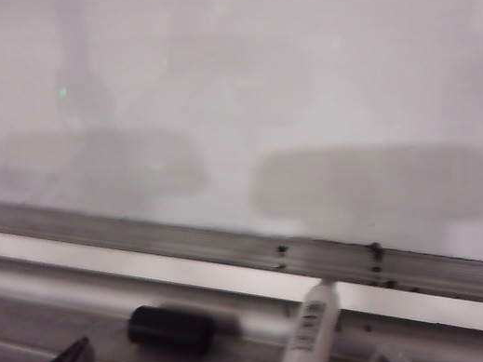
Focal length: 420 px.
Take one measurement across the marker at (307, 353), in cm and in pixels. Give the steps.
Real size ≈ 1.5 cm
Edges: (287, 346), (327, 361)
Apparent size = sqrt((327 - 287)^2 + (361 - 346)^2) = 43 px
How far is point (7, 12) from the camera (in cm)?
15.2
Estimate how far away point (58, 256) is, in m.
0.210
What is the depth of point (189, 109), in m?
0.155
